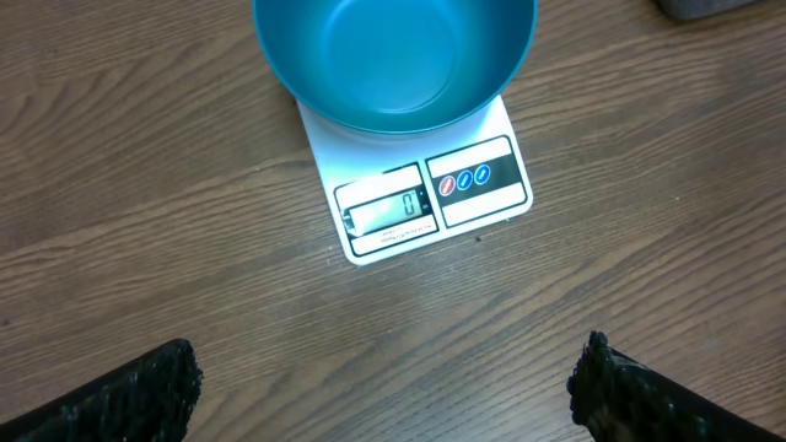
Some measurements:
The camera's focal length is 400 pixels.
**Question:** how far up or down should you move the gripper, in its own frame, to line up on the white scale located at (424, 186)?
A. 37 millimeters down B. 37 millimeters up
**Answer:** A

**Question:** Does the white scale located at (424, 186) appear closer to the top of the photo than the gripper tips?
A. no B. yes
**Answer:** B

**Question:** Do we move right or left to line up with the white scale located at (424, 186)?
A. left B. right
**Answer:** B

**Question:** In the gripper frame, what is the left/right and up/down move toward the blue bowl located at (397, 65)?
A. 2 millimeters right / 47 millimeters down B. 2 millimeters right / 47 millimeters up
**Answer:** B

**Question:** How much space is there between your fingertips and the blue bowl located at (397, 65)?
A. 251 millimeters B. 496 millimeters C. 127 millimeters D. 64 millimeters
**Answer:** A

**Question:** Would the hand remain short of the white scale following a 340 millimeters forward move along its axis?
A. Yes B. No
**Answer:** B

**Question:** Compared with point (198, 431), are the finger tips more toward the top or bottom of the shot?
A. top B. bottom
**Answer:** A

